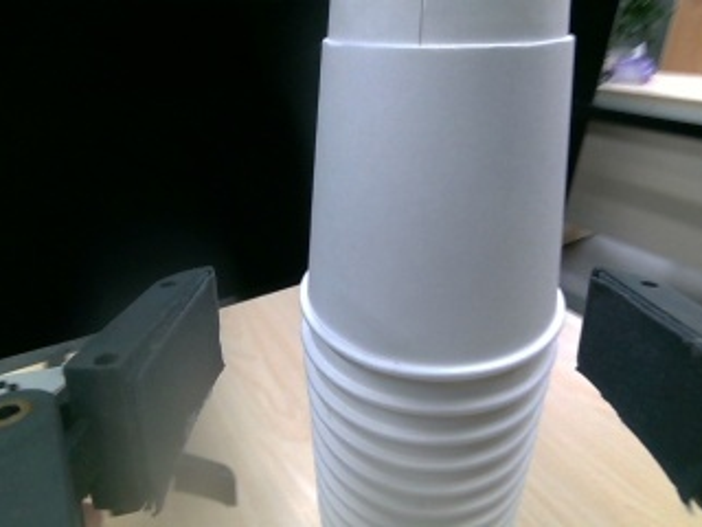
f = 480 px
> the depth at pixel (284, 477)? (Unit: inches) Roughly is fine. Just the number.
14
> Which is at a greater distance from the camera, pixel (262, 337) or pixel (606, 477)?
pixel (262, 337)
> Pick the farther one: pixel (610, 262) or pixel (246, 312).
pixel (610, 262)
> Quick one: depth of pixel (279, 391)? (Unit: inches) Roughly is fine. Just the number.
18
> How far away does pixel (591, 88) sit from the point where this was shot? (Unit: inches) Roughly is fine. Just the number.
50
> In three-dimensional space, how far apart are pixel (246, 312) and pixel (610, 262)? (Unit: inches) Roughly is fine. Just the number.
78
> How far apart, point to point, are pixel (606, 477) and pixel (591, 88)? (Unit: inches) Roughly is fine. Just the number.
47
